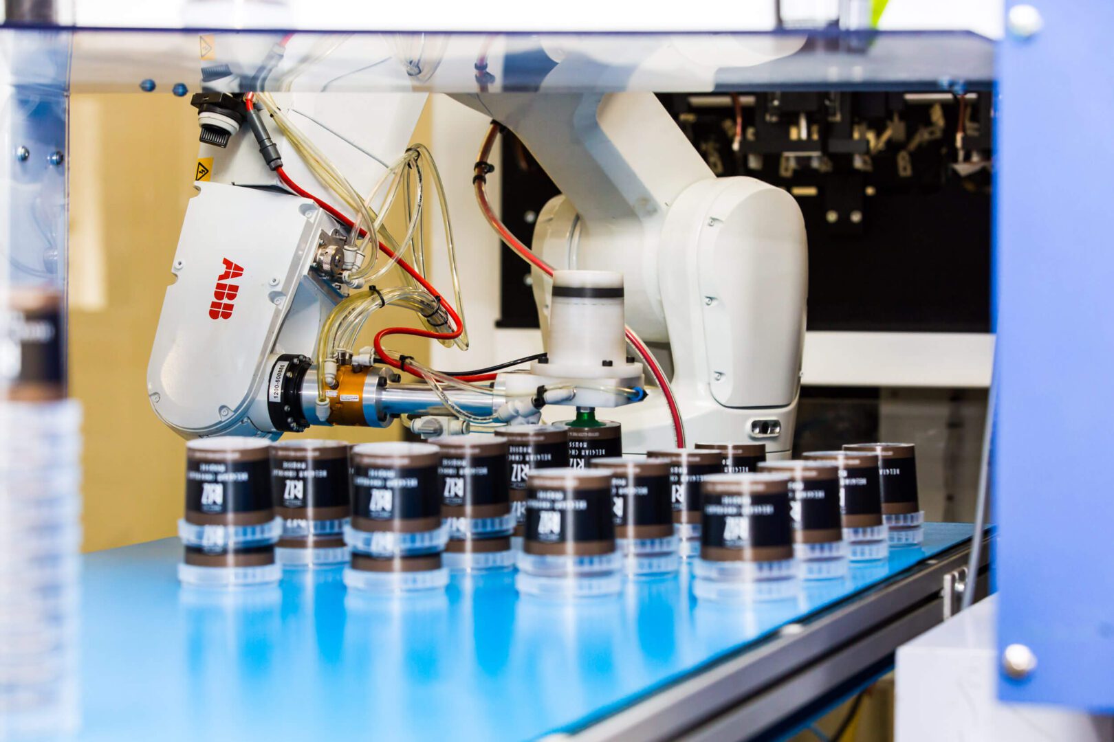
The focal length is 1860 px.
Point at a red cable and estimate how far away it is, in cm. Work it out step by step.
Position in the image: (551, 271)
Endpoints: (477, 163), (684, 445)
Span in pixels = √((684 − 477)² + (445 − 163)²) = 350 px
Real span ≈ 35.9 cm
Depth = focal length × real span / span in pixels = 1860 × 35.9 / 350 = 190.8 cm
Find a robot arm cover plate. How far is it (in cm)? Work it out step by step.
Position in the image: (227, 305)
Endpoints: (183, 434), (265, 192)
Span in pixels = √((265 − 183)² + (434 − 192)²) = 256 px
Real span ≈ 21.4 cm
Depth = focal length × real span / span in pixels = 1860 × 21.4 / 256 = 155.5 cm
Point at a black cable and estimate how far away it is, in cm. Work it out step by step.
Position in the image: (497, 366)
Endpoints: (438, 372), (544, 356)
Span in pixels = √((544 − 438)² + (372 − 356)²) = 107 px
Real span ≈ 10.4 cm
Depth = focal length × real span / span in pixels = 1860 × 10.4 / 107 = 180.8 cm
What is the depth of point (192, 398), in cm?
155.2
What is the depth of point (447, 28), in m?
1.218
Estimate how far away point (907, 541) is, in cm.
154.5
